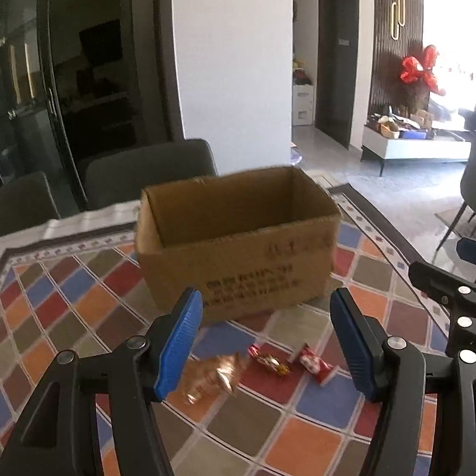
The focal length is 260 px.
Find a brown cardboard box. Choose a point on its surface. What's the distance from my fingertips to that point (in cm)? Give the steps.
Where the fingertips would meet: at (265, 294), depth ≈ 13.1 cm
Brown cardboard box: at (251, 239), depth ≈ 26.1 cm
Ahead = object depth - fingertip depth = 26.1 - 13.1 = 13.0 cm
Right of the fingertips ≈ -1.4 cm
Down from the fingertips ≈ -2.2 cm
Distance = sqrt(ahead^2 + right^2 + down^2) = sqrt(13.0^2 + (-1.4)^2 + (-2.2)^2) = 13.3 cm
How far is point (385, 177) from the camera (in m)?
2.254
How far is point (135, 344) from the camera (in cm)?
7.4
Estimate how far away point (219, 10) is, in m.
0.901
